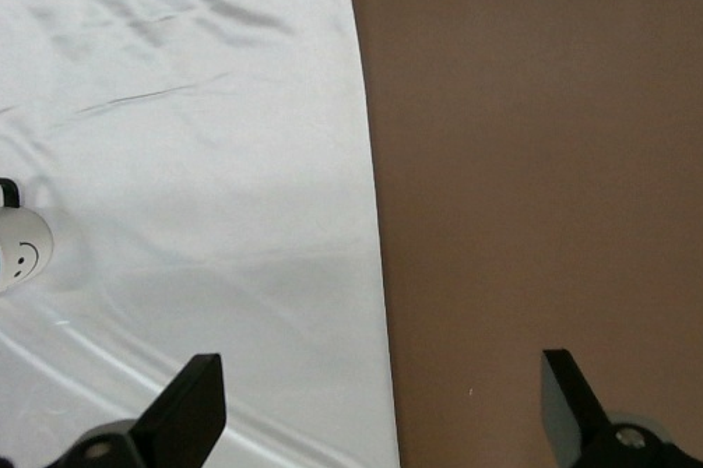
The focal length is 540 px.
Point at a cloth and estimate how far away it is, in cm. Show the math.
Position in the image: (167, 94)
Endpoints: (29, 207), (373, 202)
Apparent size = sqrt((373 - 29)^2 + (207 - 202)^2) = 344 px
Real size ≈ 39.2 cm
Depth = focal length * real size / apparent size = 540 * 39.2 / 344 = 61.5 cm
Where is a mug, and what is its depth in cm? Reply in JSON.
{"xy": [11, 240], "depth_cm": 55.4}
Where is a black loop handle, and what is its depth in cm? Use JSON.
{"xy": [11, 192], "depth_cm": 60.4}
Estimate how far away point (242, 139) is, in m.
0.611
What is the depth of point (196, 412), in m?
0.131
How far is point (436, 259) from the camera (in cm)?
63.1
